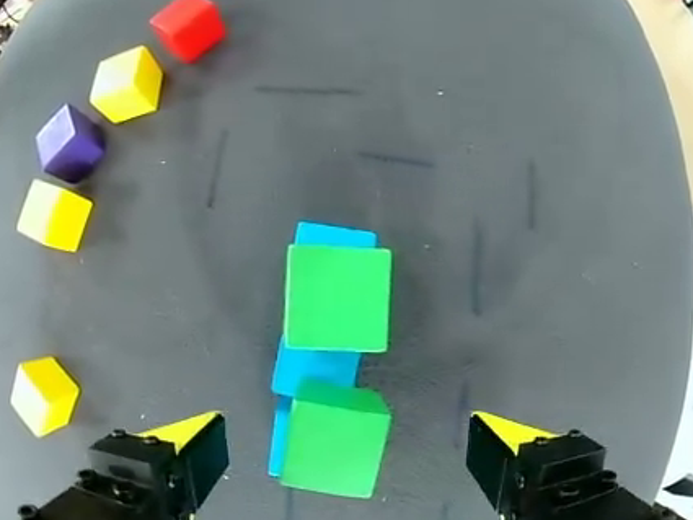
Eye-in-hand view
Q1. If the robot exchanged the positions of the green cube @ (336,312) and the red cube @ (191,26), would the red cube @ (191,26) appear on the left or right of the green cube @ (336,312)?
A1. right

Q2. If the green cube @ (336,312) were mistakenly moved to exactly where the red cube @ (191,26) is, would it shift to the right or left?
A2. left

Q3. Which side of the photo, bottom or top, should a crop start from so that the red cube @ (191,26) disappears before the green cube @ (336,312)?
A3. top

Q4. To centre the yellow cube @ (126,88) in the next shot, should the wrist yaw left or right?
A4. left

